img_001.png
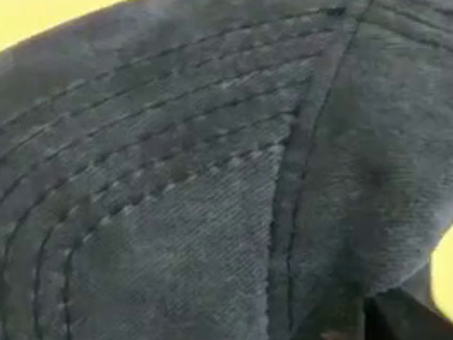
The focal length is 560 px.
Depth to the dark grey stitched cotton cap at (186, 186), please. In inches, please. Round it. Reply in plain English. Around 4 inches.
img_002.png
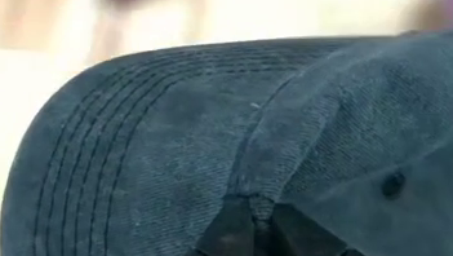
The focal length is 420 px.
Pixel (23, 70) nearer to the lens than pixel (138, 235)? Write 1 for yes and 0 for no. 0
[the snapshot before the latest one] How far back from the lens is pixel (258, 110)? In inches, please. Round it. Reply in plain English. Roughly 4 inches.
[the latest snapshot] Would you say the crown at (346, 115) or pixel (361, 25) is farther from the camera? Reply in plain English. Pixel (361, 25) sits farther back.
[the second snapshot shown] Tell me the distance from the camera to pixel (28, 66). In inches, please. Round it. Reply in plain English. Depth: 10 inches.
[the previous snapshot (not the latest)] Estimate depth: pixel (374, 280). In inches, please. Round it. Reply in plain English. Pixel (374, 280) sits about 4 inches away.
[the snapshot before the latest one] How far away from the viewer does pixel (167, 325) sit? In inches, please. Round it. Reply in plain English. 4 inches from the camera.
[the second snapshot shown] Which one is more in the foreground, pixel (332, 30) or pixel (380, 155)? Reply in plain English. The closer one is pixel (380, 155).
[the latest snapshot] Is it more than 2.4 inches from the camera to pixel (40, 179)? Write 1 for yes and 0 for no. 1
